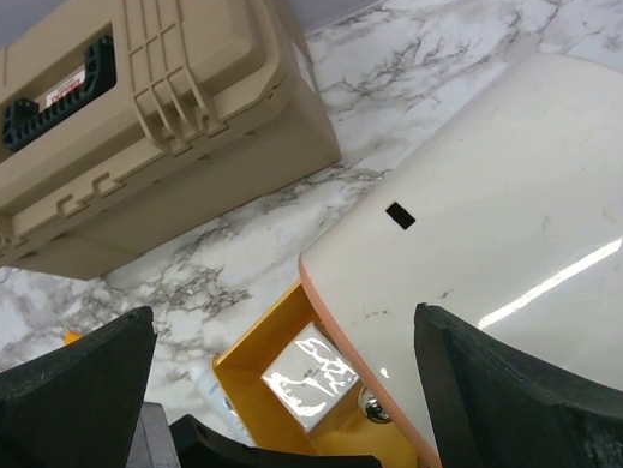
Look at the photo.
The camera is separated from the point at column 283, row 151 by 48 cm.
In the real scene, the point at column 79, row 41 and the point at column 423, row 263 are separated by 42 cm, point to point.
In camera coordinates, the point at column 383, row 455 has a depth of 33 cm.
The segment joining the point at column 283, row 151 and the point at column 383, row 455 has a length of 30 cm.
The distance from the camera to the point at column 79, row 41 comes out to 46 cm.
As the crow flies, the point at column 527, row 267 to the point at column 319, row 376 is 18 cm.
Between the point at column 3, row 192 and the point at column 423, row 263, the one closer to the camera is the point at column 423, row 263.
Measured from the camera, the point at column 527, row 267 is 19 cm away.
